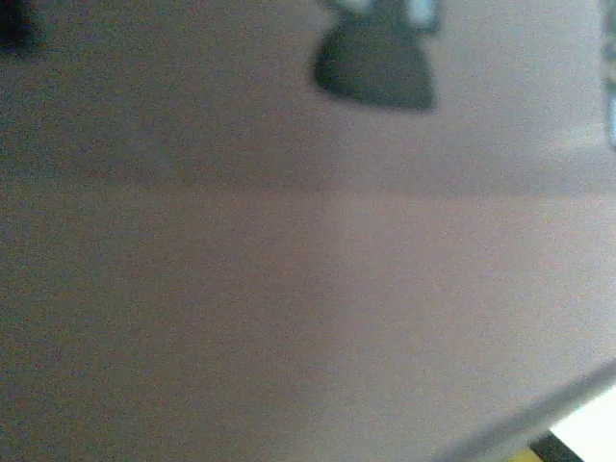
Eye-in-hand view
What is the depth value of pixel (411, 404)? 7.2 centimeters
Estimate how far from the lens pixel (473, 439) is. 5.8 centimeters
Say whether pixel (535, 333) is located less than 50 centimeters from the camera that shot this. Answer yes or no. yes
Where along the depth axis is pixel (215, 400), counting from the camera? 6.8 centimeters
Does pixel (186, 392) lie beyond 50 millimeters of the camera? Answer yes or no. yes
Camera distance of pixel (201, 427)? 5.9 centimeters
